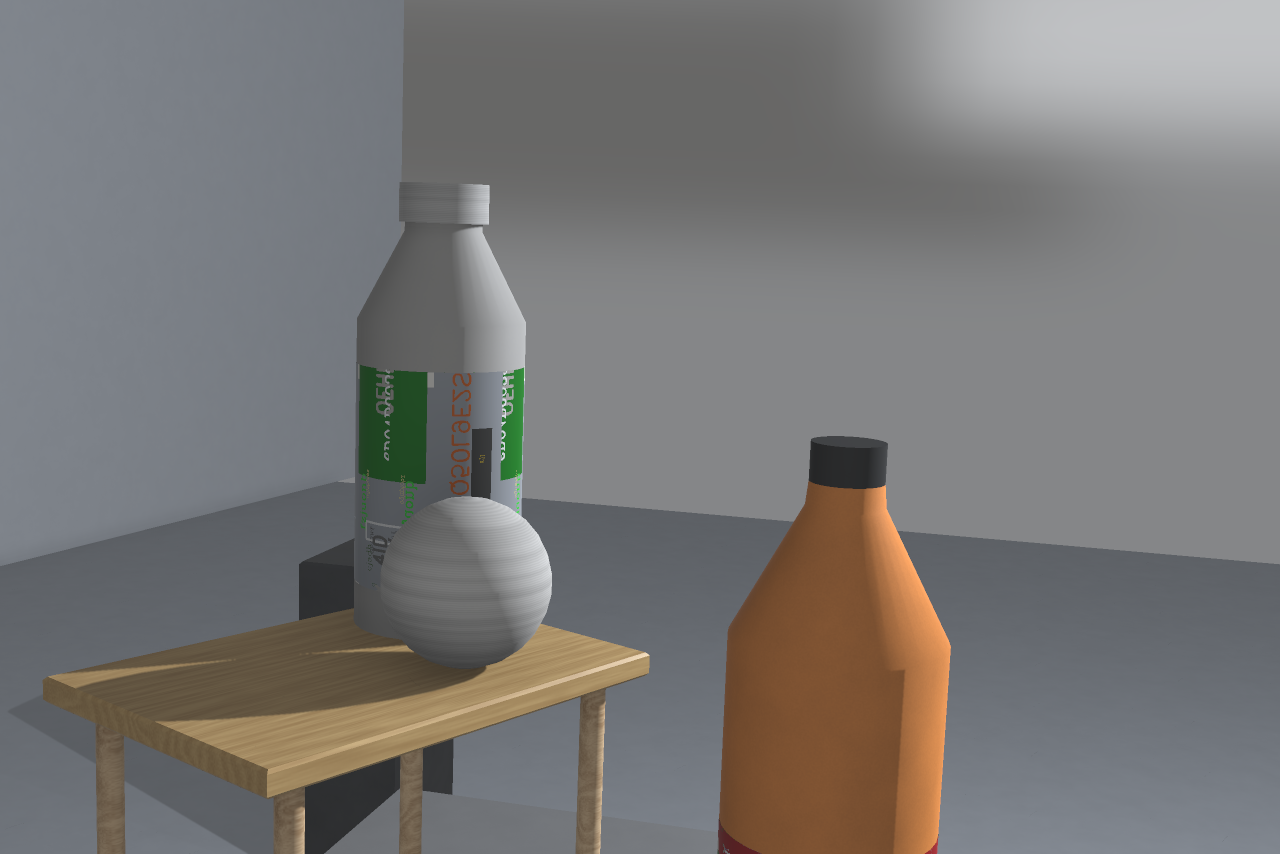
distance camera the ball at (465, 582)
A: 45.1 cm B: 257.0 cm C: 143.8 cm D: 80.5 cm
A: 45.1 cm
How much distance separates the camera from the bottle at (835, 680)?
A: 118.4 cm B: 56.7 cm
B: 56.7 cm
Is the spot at pixel (923, 577) nearer than 200 cm to the camera or not?
A: Yes B: No
B: No
Estimate how far from the lens the spot at pixel (840, 663) is.
A: 100.8 cm B: 56.7 cm
B: 56.7 cm
Which sits further from the lens, the spot at pixel (939, 785) or the spot at pixel (1184, 740)?
A: the spot at pixel (1184, 740) B: the spot at pixel (939, 785)
A: the spot at pixel (1184, 740)
What is the distance between the camera and the spot at pixel (871, 453)?
A: 13.8 cm B: 22.3 cm C: 36.1 cm D: 58.5 cm
D: 58.5 cm
